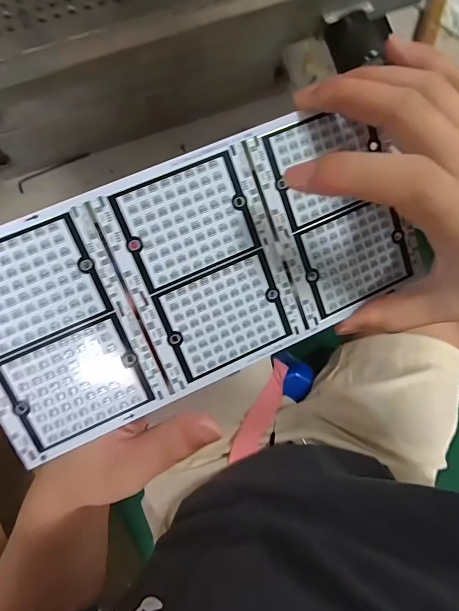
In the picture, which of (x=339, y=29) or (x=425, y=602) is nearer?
(x=425, y=602)

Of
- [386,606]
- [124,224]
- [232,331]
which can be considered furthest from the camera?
[386,606]

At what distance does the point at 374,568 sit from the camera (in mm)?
269

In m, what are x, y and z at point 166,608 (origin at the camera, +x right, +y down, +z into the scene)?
(-0.045, 0.203, 0.270)

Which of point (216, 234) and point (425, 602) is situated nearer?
point (216, 234)

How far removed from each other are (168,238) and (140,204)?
0.021 metres

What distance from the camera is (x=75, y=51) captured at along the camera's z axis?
0.663 ft

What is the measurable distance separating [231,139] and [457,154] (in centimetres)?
9.8

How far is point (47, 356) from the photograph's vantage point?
17.2 cm

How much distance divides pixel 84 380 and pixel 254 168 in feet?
0.450

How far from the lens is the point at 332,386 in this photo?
2.054 ft

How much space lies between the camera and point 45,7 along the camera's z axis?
198 mm

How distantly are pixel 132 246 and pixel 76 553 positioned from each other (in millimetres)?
230

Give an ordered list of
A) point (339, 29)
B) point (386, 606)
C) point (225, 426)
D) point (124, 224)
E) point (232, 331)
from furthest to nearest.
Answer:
1. point (225, 426)
2. point (339, 29)
3. point (386, 606)
4. point (232, 331)
5. point (124, 224)

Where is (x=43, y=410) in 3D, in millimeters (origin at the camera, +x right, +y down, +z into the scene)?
(-93, 50, 177)

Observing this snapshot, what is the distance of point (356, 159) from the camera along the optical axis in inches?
5.34

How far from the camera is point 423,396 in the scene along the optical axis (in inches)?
22.02

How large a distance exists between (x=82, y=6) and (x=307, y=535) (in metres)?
0.415

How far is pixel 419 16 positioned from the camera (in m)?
0.433

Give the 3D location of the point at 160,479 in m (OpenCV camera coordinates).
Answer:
(-0.095, 0.223, 0.501)

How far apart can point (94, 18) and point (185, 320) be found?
19.9 cm

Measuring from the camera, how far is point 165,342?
18.6 centimetres
